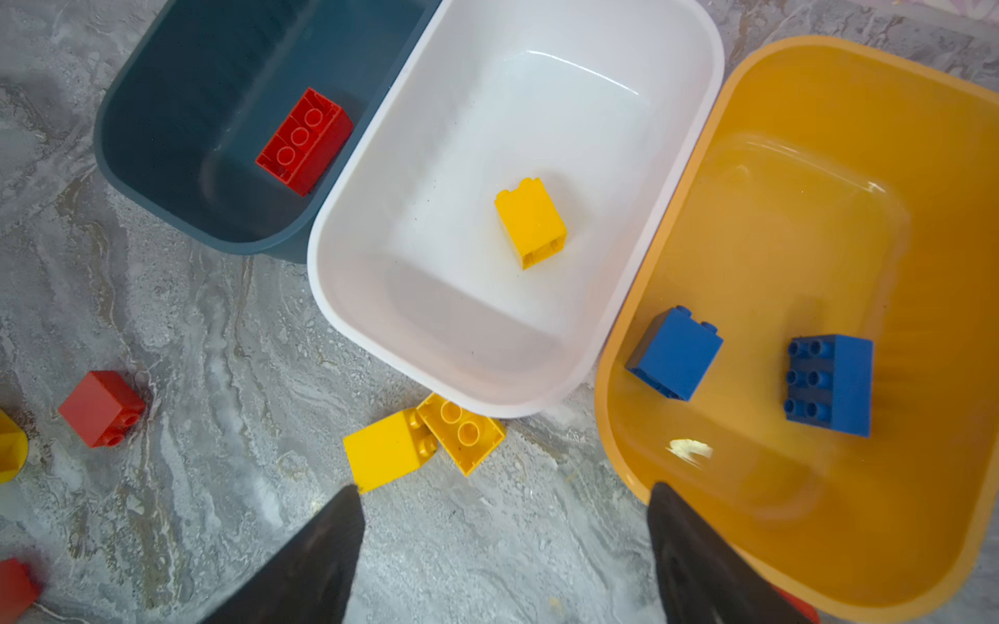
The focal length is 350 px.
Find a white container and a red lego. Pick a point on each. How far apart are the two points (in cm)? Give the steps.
White container: at (563, 92), depth: about 26.0 cm
Red lego: at (310, 137), depth: about 24.8 cm
Gap across the image: about 18.4 cm
Depth gap = 26.0 - 24.8 = 1.2 cm
Distance = sqrt(gap across the image^2 + depth gap^2) = sqrt(18.4^2 + 1.2^2) = 18.4 cm
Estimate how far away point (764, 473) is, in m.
0.208
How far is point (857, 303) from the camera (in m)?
0.219
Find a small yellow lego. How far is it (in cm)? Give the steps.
Pixel: (393, 445)
Edge pixels: (377, 422), (402, 475)
Size in pixels = sqrt((402 - 377)^2 + (475 - 422)^2) = 59 px
True size: about 3.2 cm
Depth = focal length * true size / size in pixels = 350 * 3.2 / 59 = 19.0 cm
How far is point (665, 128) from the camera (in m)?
0.232
